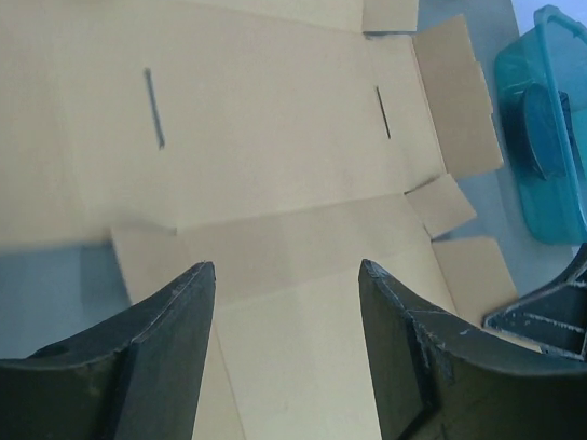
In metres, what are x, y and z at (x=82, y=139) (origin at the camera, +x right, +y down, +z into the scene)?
(-0.136, -0.052, 0.267)

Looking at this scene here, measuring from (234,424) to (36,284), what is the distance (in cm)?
16.3

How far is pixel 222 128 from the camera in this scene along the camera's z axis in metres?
0.333

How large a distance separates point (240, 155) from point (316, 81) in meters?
0.124

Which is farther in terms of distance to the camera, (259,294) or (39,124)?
(259,294)

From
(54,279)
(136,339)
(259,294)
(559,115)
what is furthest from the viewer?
(559,115)

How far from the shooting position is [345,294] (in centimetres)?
38.1

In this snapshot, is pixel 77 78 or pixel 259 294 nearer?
pixel 77 78

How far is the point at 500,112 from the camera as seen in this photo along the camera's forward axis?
2.061 feet

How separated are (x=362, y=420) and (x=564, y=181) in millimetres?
412

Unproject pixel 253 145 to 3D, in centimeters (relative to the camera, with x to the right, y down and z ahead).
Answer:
(-3.4, -6.2, 34.8)

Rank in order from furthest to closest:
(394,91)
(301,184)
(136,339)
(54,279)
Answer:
1. (394,91)
2. (301,184)
3. (54,279)
4. (136,339)

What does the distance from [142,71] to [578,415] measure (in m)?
0.318

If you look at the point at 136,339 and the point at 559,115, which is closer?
the point at 136,339

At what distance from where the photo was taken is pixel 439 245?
0.468m

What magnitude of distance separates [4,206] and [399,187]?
356 mm

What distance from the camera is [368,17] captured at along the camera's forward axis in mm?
470

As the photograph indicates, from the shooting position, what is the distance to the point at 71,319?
0.247 m

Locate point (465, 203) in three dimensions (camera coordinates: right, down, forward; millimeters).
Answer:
(194, -19, 478)

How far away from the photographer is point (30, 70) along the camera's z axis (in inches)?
10.04

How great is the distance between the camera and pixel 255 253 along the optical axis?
332 mm

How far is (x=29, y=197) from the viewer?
244 millimetres

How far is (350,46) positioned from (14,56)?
0.314 m
